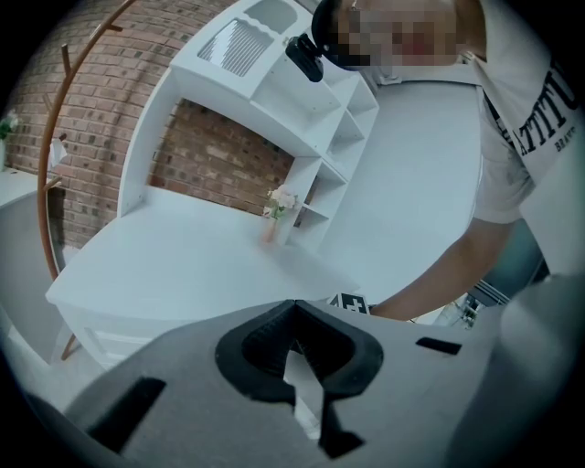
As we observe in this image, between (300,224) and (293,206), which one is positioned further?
(300,224)

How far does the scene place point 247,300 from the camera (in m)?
0.29

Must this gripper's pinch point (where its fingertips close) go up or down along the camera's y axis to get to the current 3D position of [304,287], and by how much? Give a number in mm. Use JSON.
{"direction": "down", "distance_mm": 136}

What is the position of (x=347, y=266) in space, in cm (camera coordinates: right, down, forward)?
(43.8, 26.8, 102.3)

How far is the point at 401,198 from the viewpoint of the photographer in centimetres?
80.3

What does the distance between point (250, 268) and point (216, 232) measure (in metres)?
0.24

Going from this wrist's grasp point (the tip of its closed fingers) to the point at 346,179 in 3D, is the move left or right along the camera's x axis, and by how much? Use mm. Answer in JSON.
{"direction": "right", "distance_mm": 321}

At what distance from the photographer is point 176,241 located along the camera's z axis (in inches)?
13.68

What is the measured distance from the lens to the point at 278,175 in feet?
2.77

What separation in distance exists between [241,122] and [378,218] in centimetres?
103.9

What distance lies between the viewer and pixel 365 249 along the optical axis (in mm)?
947

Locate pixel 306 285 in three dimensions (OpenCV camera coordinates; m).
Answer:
(0.053, 0.190, 0.473)

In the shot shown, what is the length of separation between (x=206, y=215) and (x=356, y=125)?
3.119ft

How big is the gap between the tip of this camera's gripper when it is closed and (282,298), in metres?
0.28

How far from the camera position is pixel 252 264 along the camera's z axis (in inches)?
17.60

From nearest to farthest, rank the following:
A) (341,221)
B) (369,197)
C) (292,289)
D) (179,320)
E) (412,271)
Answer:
(179,320) < (292,289) < (412,271) < (369,197) < (341,221)

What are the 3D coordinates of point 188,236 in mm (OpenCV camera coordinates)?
(-351, 13, 408)

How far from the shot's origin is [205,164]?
1.942 feet

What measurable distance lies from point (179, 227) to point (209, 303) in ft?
1.15

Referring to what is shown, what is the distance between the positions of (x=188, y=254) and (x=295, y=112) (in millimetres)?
859

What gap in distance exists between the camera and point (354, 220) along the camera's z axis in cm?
105.6

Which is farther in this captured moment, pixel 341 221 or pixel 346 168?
pixel 341 221

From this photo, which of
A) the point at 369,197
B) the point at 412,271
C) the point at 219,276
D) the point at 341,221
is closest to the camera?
the point at 219,276

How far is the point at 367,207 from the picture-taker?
987mm

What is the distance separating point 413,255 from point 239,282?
97.0 cm

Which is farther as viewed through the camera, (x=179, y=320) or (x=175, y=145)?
(x=175, y=145)

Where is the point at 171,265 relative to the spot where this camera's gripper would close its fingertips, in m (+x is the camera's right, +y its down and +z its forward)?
(-0.294, 0.026, 0.153)
